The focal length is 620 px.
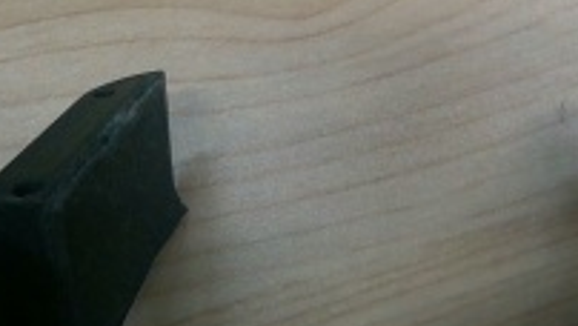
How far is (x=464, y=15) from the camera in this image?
12.4 cm

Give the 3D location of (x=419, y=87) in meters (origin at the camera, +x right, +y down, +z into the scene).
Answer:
(0.026, -0.015, 0.119)

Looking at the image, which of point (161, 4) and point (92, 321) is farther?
point (161, 4)

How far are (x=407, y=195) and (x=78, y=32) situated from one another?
0.071 meters

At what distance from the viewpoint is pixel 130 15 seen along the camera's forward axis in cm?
12.4

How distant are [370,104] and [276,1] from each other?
0.094 ft

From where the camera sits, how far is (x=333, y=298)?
0.108 meters

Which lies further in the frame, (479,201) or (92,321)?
(479,201)

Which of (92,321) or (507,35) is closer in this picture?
(92,321)

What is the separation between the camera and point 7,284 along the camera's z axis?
68 millimetres

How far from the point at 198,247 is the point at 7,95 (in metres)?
0.046

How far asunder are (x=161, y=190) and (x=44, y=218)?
0.088 feet

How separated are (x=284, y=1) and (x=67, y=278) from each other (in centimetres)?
7.5

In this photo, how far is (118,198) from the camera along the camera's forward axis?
0.257ft

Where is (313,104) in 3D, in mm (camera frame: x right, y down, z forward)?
(5, -11, 118)

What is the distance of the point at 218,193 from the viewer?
0.373 ft

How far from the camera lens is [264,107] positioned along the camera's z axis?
11.8 cm

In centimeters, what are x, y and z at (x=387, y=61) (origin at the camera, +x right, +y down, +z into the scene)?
(2.0, -2.0, 12.1)

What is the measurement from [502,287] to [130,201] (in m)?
0.065

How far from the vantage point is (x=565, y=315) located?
10.6cm

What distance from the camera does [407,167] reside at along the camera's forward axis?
11.4 cm
